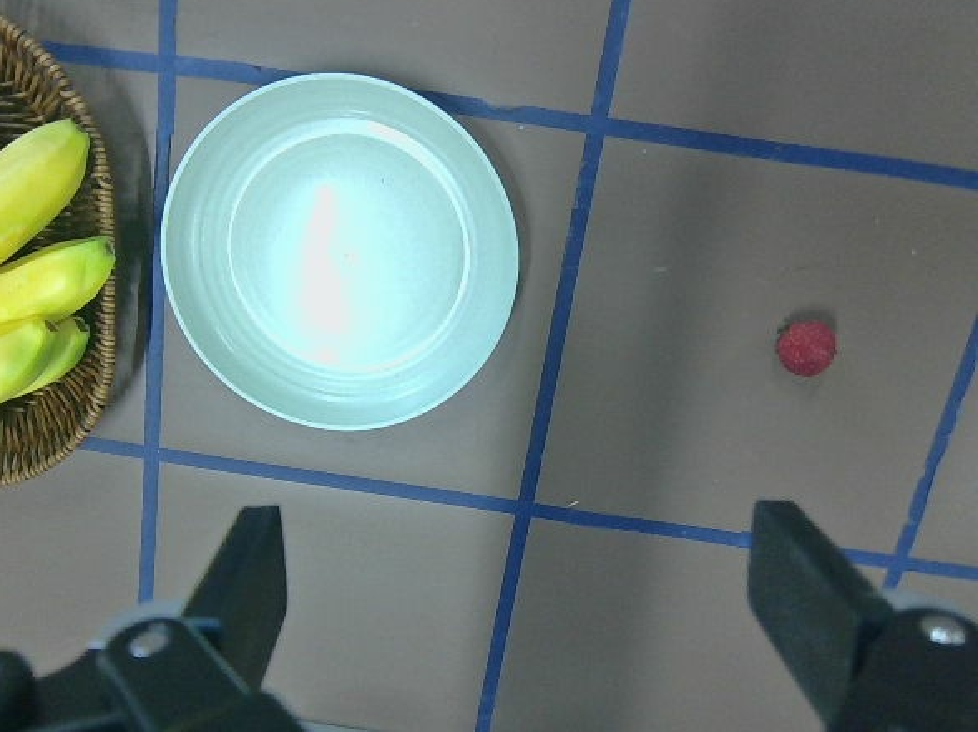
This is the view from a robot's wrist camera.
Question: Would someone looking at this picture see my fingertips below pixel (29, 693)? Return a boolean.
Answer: False.

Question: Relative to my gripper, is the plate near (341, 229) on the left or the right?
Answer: I'd say left.

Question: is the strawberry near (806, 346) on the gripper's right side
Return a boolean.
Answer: true

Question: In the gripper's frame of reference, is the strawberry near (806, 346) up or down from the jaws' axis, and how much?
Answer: Move 2.5 cm down.

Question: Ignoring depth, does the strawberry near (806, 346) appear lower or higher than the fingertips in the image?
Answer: The strawberry near (806, 346) is higher in the image.

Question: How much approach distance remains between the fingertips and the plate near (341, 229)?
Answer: About 29.3 cm along the axis.

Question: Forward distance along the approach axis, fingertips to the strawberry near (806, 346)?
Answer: Still 27.3 cm.

